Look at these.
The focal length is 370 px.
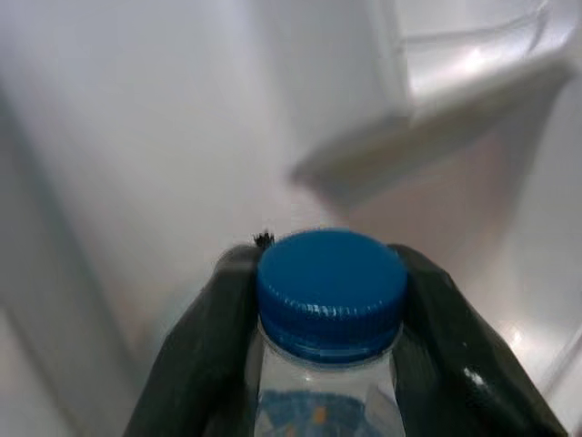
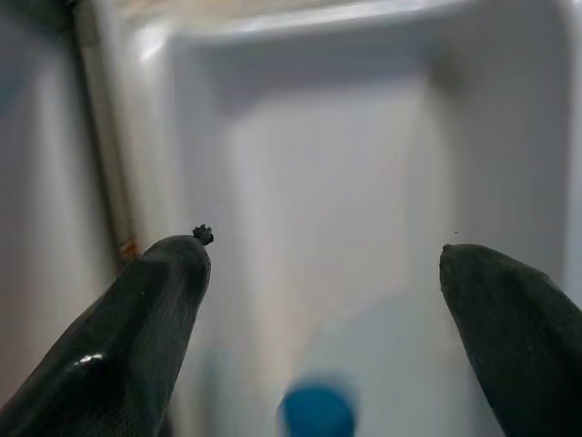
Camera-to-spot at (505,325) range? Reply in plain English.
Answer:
Depth: 7.3 centimetres.
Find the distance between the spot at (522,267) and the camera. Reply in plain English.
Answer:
It's about 7.7 centimetres away.
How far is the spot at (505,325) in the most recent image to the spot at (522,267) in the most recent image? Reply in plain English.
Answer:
I'd say 1.3 centimetres.
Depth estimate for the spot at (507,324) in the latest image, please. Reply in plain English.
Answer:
About 7.2 centimetres from the camera.
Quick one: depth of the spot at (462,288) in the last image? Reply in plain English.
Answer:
Maybe 8.8 centimetres.
